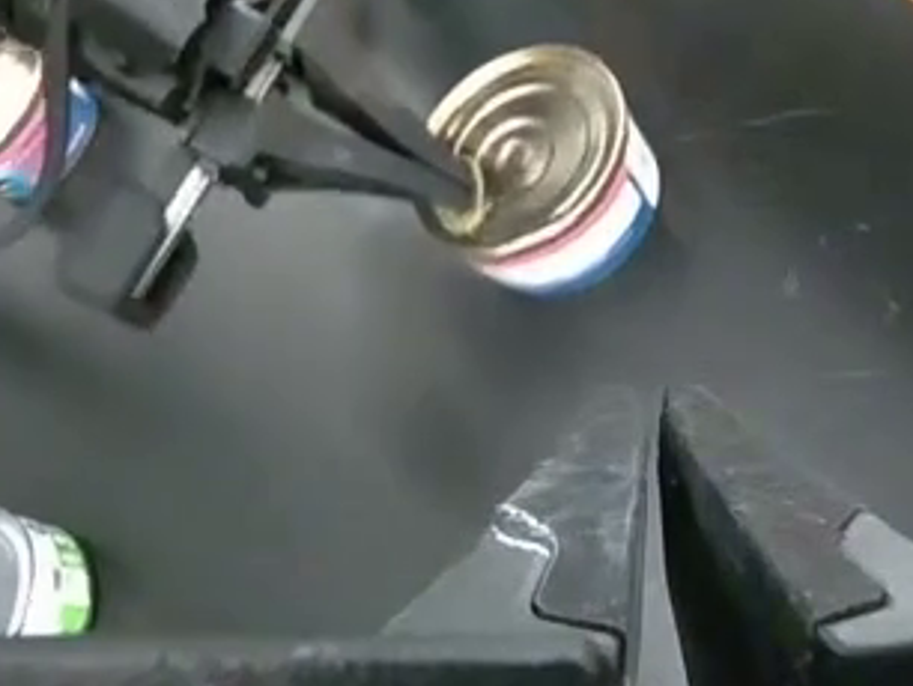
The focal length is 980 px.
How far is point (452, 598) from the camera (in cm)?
6.2
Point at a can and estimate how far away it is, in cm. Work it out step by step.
Pixel: (529, 117)
Endpoints: (543, 46), (543, 293)
Span in pixels = 293 - 46 = 247 px
Physical span ~ 9.1 cm
Distance from the camera = focal length * physical span / span in pixels = 980 * 9.1 / 247 = 36.1 cm
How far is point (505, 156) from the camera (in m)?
0.350
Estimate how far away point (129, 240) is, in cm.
30.3
